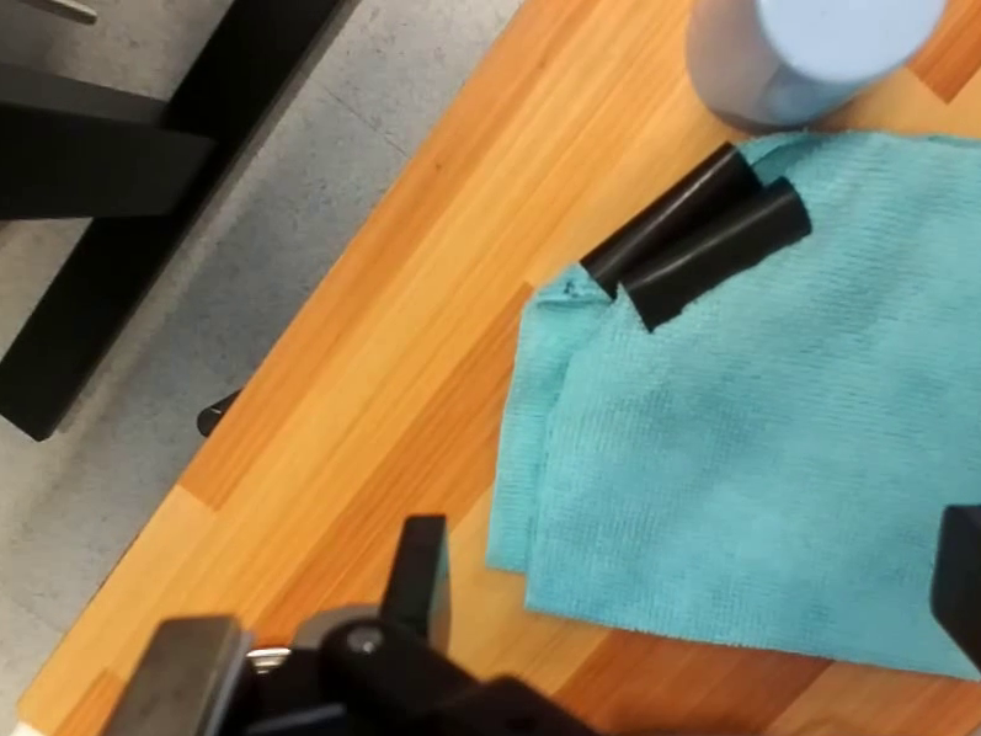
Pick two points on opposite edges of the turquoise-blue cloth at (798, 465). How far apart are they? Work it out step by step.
True span ~ 15.4 cm
Edges: (769, 648), (852, 133)
Span in pixels = sqrt((852 - 769)**2 + (648 - 133)**2) = 522 px
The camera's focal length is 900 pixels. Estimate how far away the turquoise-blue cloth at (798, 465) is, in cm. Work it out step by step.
Depth = focal length * true span / span in pixels = 900 * 15.4 / 522 = 26.6 cm
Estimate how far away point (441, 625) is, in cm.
13.8
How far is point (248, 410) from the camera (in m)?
0.285
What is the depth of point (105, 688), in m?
0.315
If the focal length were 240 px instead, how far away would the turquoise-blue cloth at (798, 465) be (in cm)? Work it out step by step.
Depth = focal length * true span / span in pixels = 240 * 15.4 / 522 = 7.1 cm
